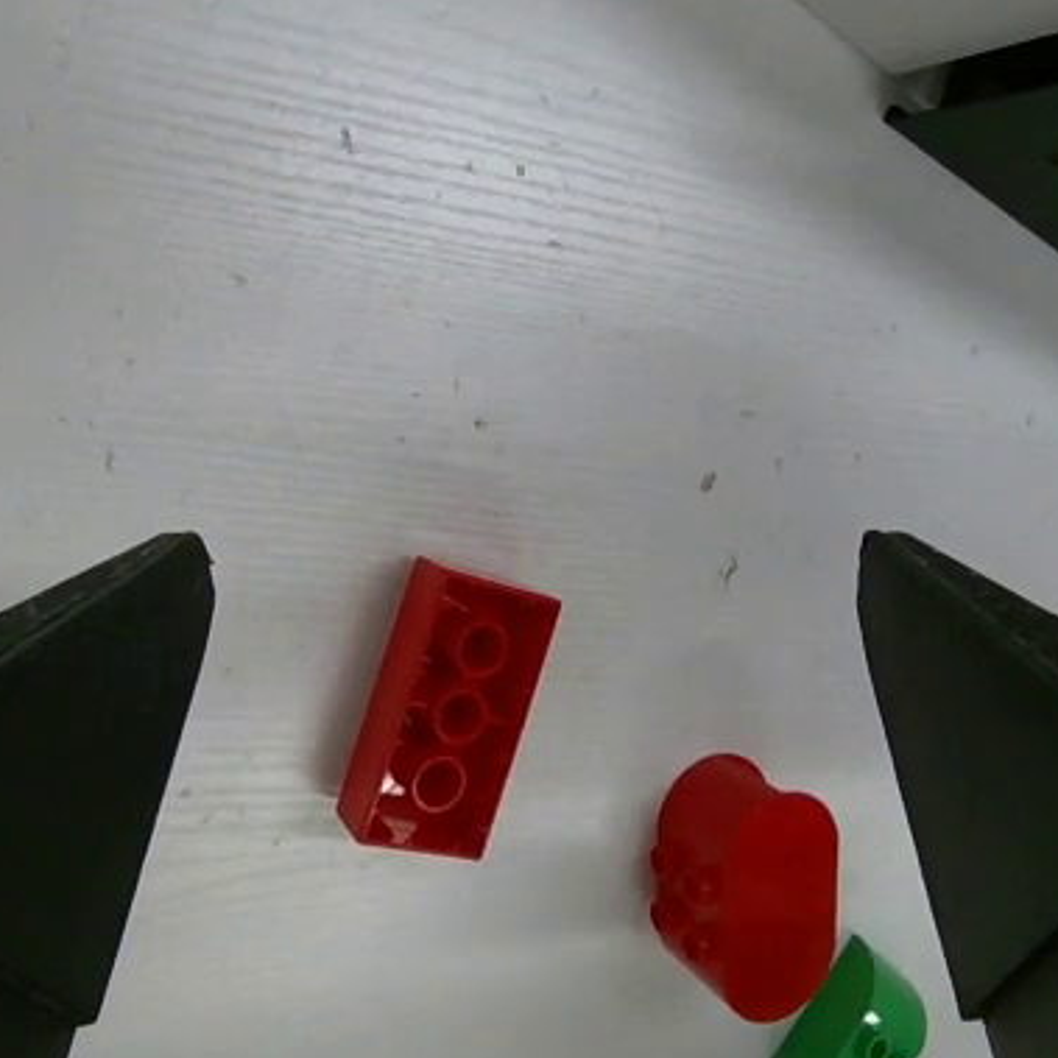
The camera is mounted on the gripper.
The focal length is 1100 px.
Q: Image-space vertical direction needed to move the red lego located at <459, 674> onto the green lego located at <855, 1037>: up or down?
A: down
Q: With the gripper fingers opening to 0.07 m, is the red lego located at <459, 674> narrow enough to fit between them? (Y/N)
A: Y
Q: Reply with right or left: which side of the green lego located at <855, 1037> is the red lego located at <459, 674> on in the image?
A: left
